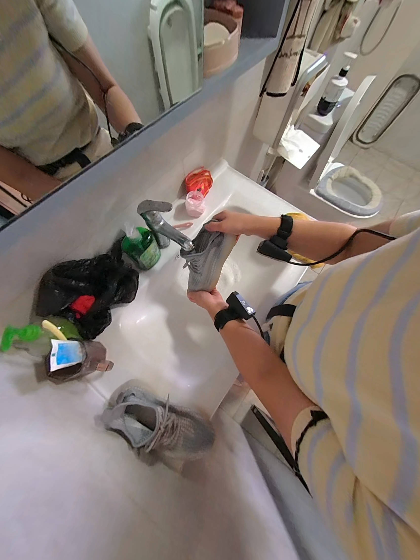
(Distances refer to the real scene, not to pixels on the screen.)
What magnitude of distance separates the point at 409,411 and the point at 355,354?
51mm

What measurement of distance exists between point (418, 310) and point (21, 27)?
72.9cm

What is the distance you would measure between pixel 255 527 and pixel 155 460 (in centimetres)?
28.9

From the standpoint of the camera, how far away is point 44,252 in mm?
375

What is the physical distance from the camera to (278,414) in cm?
28.6

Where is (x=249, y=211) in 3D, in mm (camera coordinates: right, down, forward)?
(142, -245, 637)

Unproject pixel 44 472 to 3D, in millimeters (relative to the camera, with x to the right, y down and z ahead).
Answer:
(-208, 242, 222)

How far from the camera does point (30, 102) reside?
369mm

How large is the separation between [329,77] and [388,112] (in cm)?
140.5

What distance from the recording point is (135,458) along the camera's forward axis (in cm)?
33.8

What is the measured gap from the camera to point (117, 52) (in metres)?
1.132

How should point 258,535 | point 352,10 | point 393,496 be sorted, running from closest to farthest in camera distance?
1. point 393,496
2. point 258,535
3. point 352,10

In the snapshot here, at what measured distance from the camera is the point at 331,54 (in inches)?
27.97

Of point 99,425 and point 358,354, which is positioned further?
point 99,425

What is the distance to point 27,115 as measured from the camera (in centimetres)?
37.5

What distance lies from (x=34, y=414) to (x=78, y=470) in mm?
108

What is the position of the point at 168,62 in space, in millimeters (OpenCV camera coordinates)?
(-295, -1559, 1267)

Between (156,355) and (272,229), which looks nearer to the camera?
(272,229)

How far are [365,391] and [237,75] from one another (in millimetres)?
523

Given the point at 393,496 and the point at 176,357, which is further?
the point at 176,357

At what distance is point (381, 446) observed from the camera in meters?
0.136

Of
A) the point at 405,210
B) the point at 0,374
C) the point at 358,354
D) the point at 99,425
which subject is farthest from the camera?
the point at 405,210

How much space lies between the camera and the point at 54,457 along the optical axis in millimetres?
243
